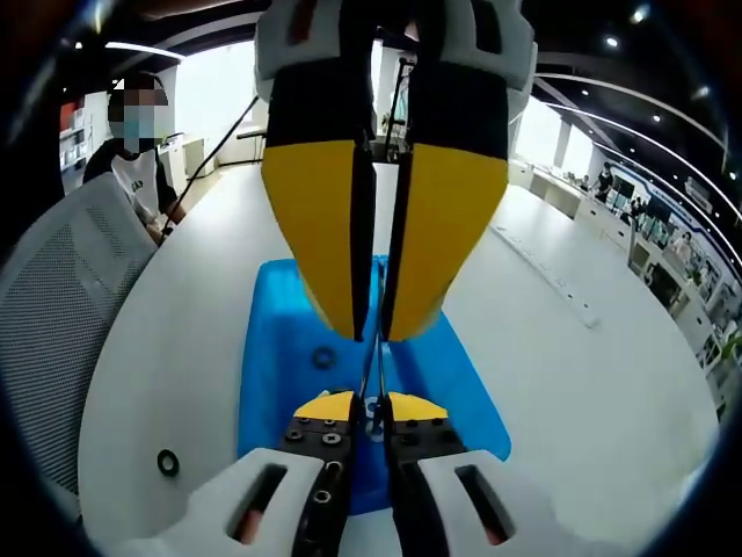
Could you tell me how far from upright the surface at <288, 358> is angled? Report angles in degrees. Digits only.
89

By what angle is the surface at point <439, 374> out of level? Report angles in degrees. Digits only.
81

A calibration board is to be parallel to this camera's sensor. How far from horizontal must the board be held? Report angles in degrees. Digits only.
52

